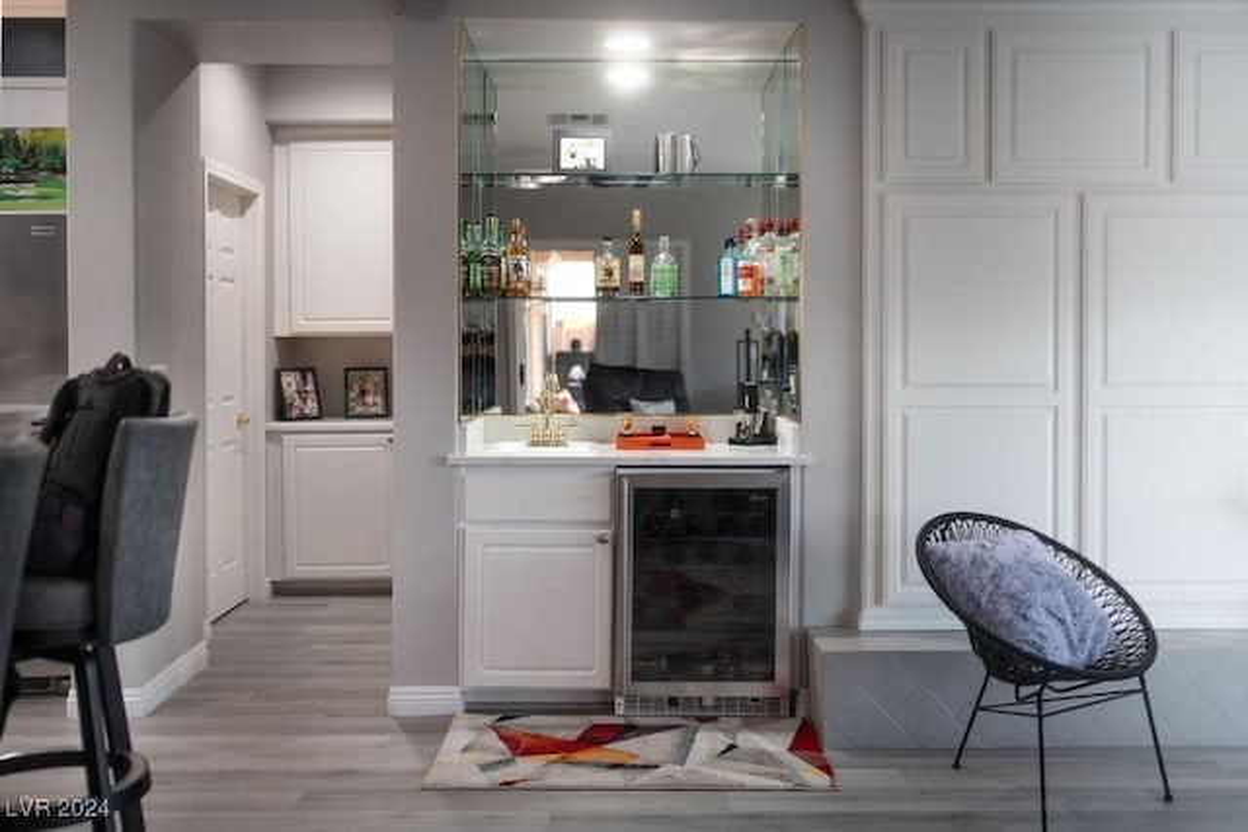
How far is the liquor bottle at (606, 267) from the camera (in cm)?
457.8
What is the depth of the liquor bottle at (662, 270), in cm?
458.2
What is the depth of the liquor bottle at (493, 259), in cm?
447.7
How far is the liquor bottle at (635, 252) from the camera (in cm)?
458.2
